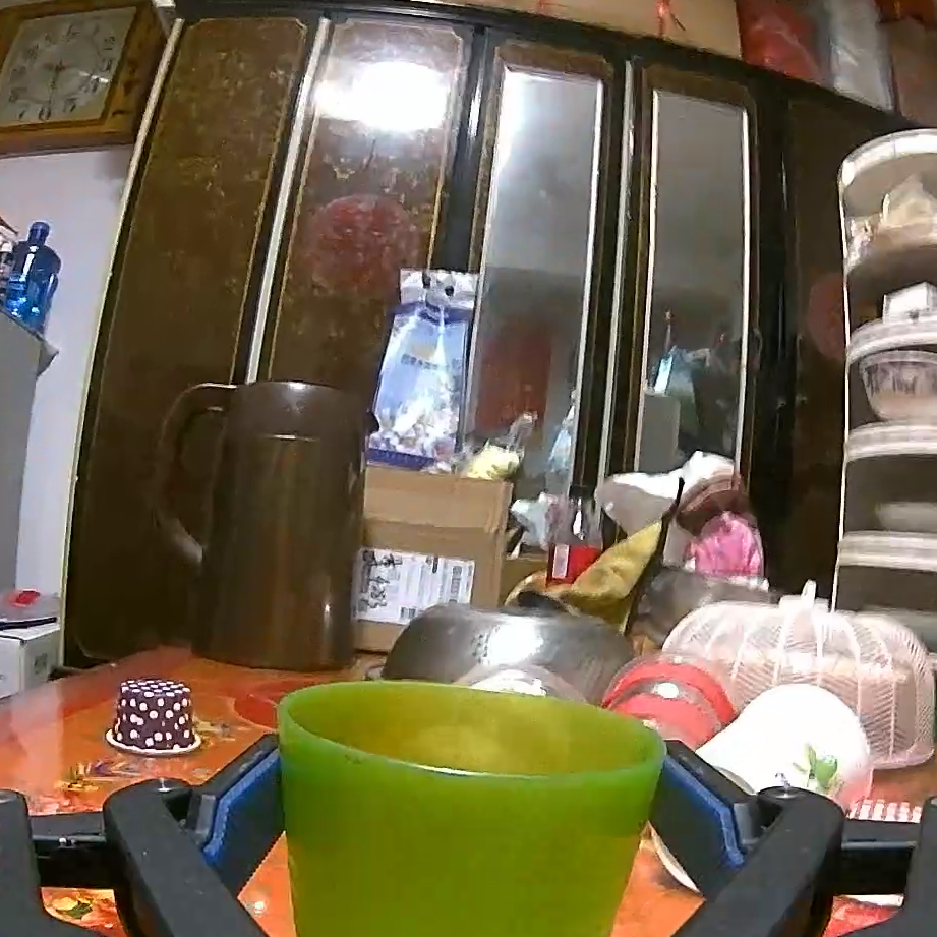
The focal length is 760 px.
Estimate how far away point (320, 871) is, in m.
0.107
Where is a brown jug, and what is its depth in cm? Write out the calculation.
Pixel: (277, 555)
Endpoints: (156, 514), (361, 532)
Apparent span = sqrt((361 - 156)**2 + (532 - 514)**2) = 206 px
Actual span ~ 19.3 cm
Distance = focal length * actual span / apparent span = 760 * 19.3 / 206 = 71.2 cm
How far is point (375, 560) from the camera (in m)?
0.806
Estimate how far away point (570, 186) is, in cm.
132.8
